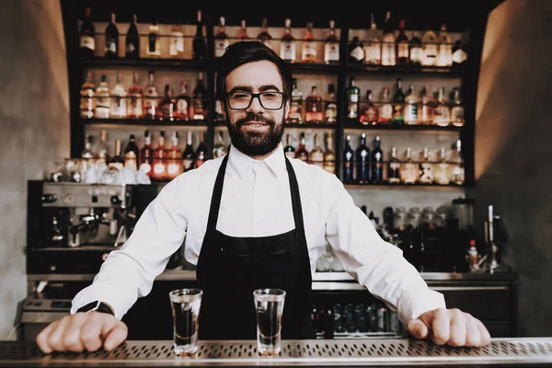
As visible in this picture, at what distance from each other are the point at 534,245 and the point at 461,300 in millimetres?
534

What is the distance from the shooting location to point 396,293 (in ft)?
3.59

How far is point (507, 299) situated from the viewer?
2455mm

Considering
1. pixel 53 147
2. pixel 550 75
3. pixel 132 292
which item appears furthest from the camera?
pixel 53 147

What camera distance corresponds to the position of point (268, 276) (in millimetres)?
1371

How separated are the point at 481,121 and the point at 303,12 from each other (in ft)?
5.15

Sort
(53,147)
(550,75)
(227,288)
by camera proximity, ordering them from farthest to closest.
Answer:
(53,147), (550,75), (227,288)

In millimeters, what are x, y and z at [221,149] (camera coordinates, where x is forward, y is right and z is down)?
(2969, -412, -260)

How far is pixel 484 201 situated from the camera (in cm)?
288

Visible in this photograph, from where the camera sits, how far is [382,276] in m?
1.17

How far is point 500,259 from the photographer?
259 centimetres

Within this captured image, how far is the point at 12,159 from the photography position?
7.20 feet

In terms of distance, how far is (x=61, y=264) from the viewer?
239cm

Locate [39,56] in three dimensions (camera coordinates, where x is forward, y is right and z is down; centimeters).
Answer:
(248, -149, -80)

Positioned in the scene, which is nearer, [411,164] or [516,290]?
[516,290]

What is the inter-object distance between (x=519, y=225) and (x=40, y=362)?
8.40ft

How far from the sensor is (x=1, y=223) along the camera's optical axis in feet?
6.90

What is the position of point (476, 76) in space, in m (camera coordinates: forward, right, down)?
(2.96, 1.50, -0.81)

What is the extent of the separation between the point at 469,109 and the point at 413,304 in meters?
2.48

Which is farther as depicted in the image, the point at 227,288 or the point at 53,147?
the point at 53,147

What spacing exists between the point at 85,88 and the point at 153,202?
200cm

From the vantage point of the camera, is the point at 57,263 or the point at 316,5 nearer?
the point at 57,263

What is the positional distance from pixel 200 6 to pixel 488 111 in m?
2.24
